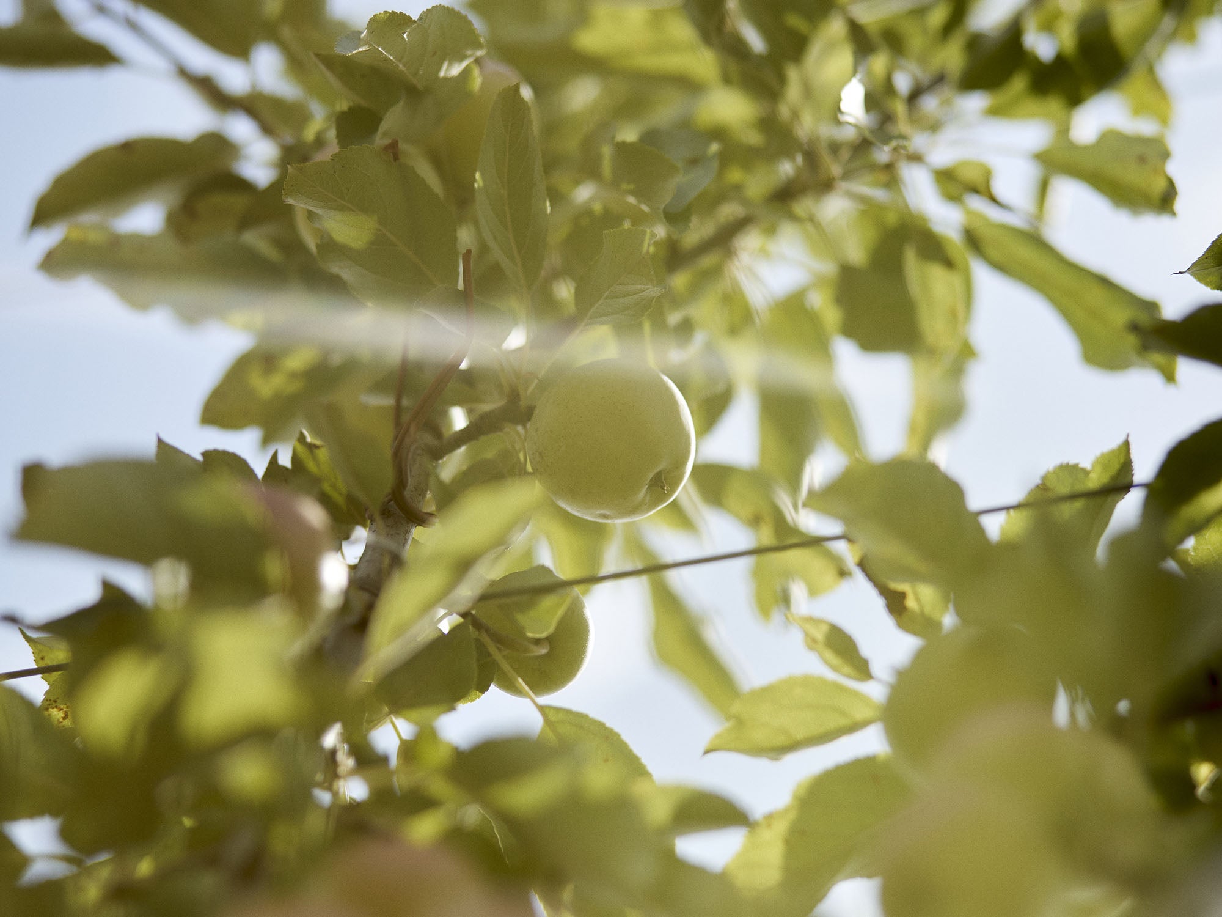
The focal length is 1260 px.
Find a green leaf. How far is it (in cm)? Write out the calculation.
Pixel: (146, 515)
Endpoints: (22, 493), (266, 539)
Size in pixels = √((266 - 22)² + (539 - 493)²) = 248 px
Real size ≈ 7.0 cm
Depth = focal length · real size / size in pixels = 1260 · 7.0 / 248 = 35.6 cm
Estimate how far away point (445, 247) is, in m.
0.521
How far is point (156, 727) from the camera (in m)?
0.337
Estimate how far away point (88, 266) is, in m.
0.729
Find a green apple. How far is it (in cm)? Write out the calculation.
Pixel: (611, 440)
Endpoints: (526, 447), (694, 433)
Size in pixels = √((694 - 526)² + (447 - 433)²) = 169 px
Real size ≈ 7.0 cm
Depth = focal length · real size / size in pixels = 1260 · 7.0 / 169 = 52.2 cm
